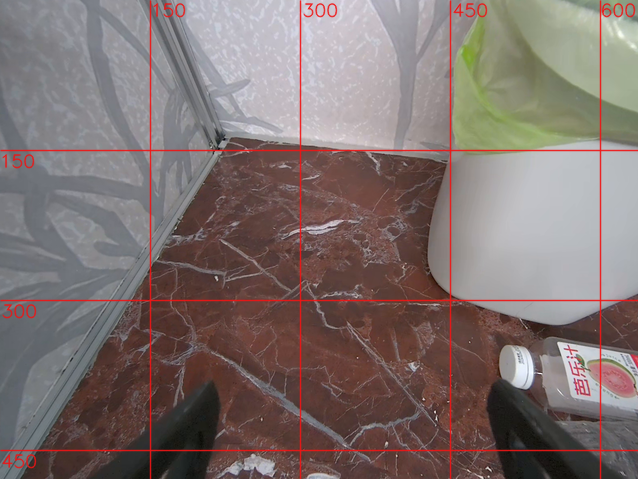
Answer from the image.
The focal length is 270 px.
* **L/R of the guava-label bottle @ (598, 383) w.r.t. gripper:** Right
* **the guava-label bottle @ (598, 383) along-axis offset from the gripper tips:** 11.8 centimetres
